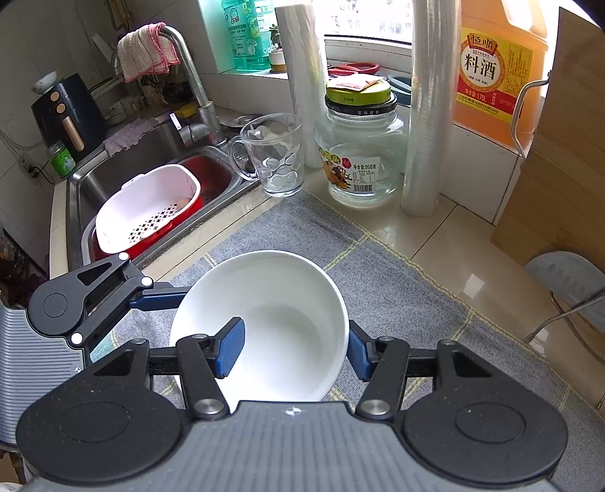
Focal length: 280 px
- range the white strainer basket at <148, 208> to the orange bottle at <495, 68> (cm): 61.1
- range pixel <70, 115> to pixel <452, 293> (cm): 107.2
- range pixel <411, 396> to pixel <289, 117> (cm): 36.1
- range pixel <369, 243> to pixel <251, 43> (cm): 50.1
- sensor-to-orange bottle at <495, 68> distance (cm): 18.0
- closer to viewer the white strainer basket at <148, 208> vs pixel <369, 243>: pixel <369, 243>
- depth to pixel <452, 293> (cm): 25.6
